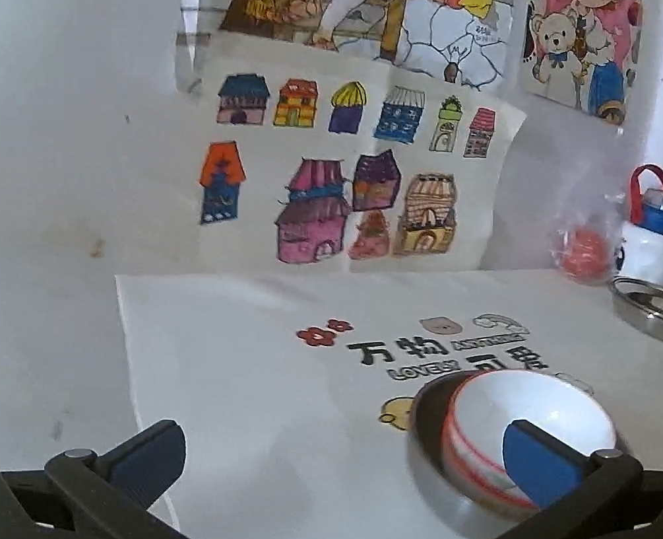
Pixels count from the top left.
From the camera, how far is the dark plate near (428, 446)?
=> Maybe 21.4 centimetres.
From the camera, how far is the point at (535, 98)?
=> Maybe 57.2 centimetres.
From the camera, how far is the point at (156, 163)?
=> Maybe 42.7 centimetres.
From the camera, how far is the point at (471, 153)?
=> Maybe 56.4 centimetres.
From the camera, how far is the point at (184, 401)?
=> Maybe 29.7 centimetres.
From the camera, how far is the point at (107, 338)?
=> Maybe 46.5 centimetres.
